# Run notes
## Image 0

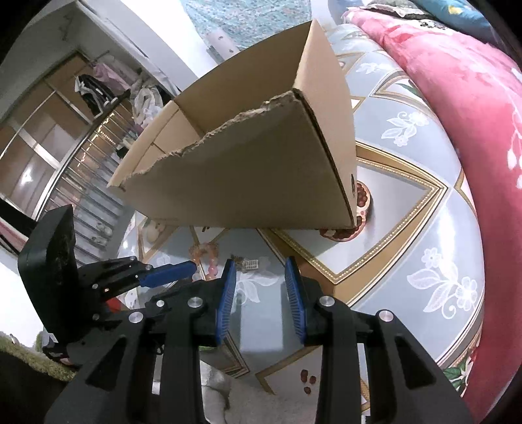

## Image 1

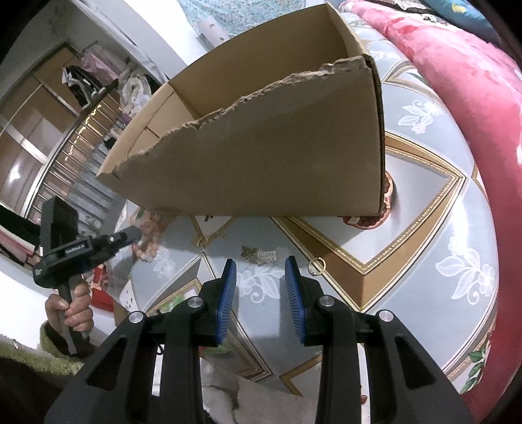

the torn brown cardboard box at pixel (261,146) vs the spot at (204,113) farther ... the spot at (204,113)
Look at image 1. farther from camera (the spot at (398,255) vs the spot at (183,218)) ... the spot at (183,218)
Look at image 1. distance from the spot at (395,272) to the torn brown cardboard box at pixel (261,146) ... 0.114m
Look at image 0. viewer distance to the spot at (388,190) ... 0.135m
